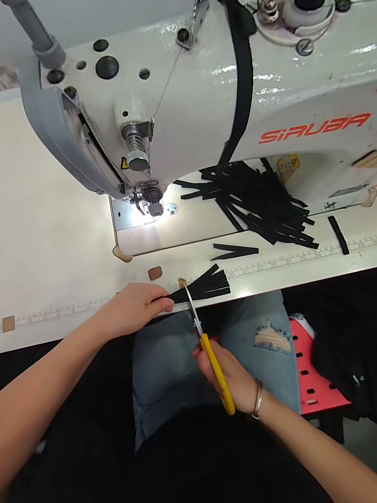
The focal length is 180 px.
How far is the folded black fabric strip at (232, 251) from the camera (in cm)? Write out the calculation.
Opposite edges: (214, 248), (258, 248)
Actual size: about 7.9 cm
Apparent size = 258 - 214 = 44 px
Depth = focal length * actual size / apparent size = 180 * 7.9 / 44 = 32.3 cm
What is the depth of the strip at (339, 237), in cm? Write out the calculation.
Opposite edges: (330, 216), (347, 254)
Actual size: about 7.6 cm
Apparent size = sqrt((347 - 330)^2 + (254 - 216)^2) = 42 px
Depth = focal length * actual size / apparent size = 180 * 7.6 / 42 = 32.6 cm
